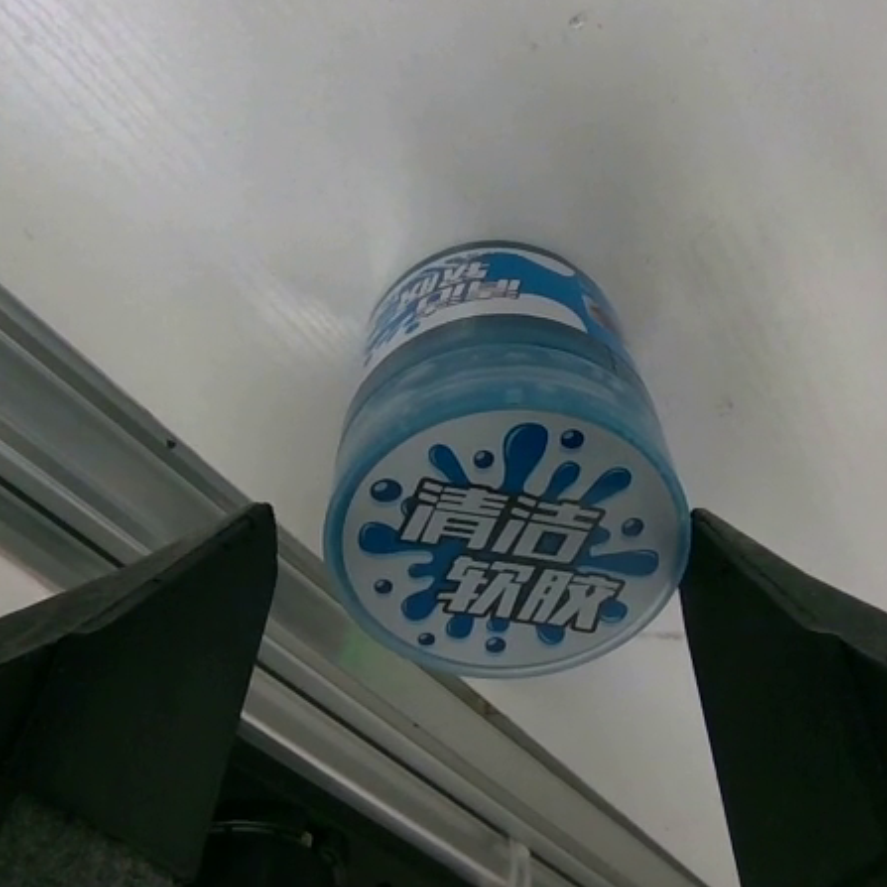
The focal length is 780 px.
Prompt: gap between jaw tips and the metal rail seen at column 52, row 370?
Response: approx 118 mm

